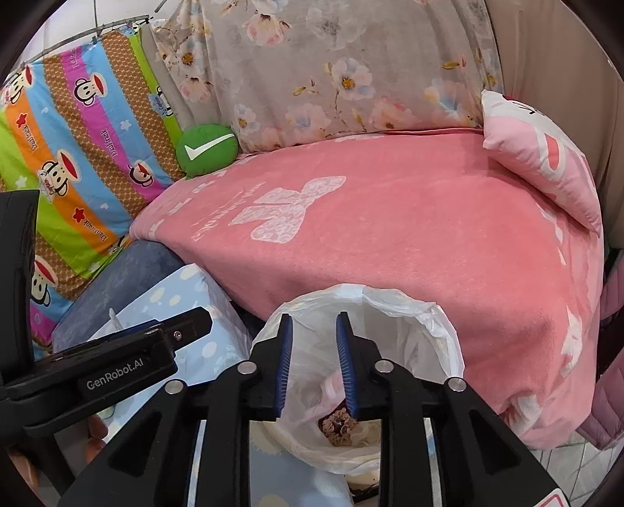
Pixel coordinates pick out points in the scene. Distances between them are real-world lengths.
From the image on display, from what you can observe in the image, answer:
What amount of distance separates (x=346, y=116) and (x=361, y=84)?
6.34 inches

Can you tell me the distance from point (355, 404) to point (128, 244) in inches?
52.02

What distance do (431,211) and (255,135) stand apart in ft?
3.324

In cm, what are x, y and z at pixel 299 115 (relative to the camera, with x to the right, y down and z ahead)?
(-6.0, -62.6, 89.5)

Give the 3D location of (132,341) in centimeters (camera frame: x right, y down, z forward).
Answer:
(-7.7, 3.3, 7.7)

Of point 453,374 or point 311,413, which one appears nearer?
point 453,374

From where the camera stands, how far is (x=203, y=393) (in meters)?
0.070

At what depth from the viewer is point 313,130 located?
93.4 cm

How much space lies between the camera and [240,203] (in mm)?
666

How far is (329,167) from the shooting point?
67.0cm

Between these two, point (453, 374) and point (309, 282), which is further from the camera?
point (309, 282)

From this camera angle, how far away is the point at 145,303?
1.665 ft

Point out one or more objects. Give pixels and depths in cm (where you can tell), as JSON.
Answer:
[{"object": "round green cushion", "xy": [207, 150], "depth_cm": 110.4}, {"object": "pink pillow", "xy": [542, 156]}, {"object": "striped monkey-print cloth", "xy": [70, 164]}, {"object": "scrunchie", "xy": [339, 425]}]

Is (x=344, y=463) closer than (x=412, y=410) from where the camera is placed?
No

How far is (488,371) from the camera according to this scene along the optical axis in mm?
271

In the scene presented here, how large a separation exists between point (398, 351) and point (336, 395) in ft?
0.446

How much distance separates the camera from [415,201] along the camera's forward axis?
1.393 ft

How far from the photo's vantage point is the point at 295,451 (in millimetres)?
194
